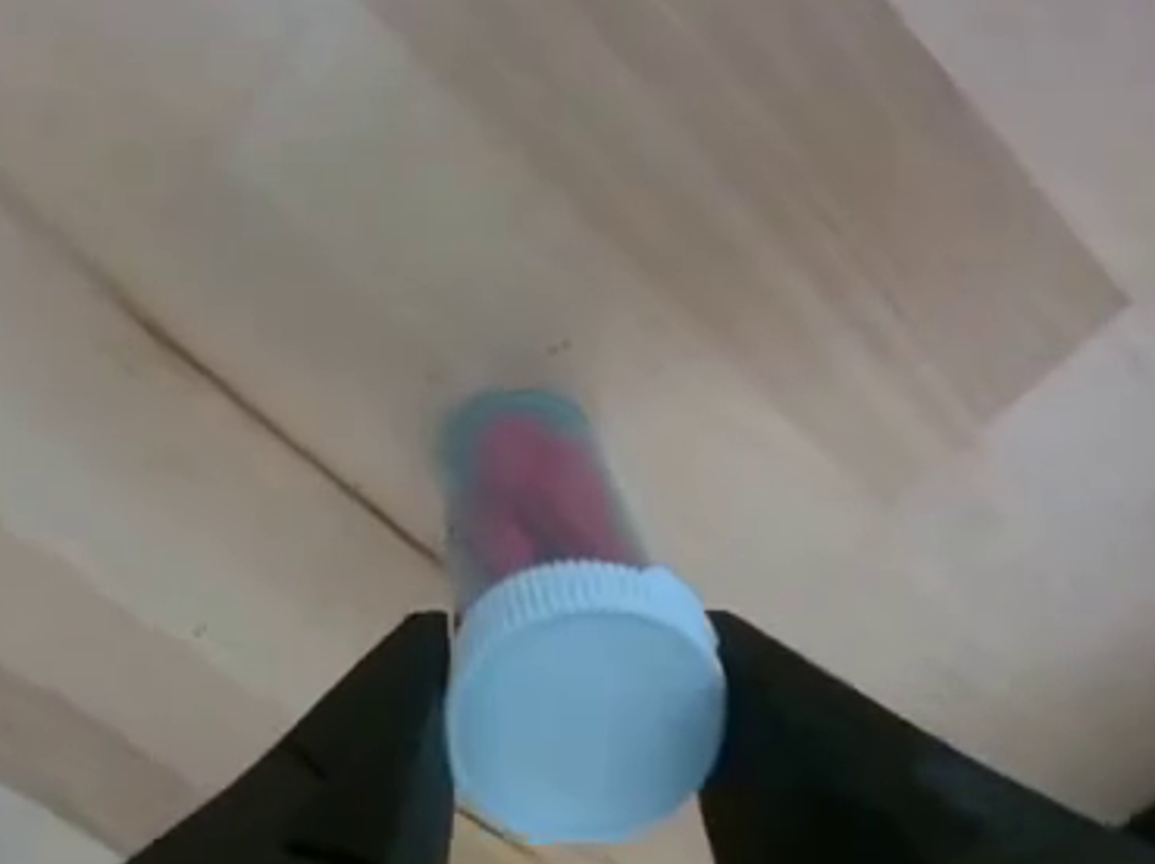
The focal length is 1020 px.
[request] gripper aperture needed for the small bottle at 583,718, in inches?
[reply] 0.9in
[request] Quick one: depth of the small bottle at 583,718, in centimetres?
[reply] 9.0cm
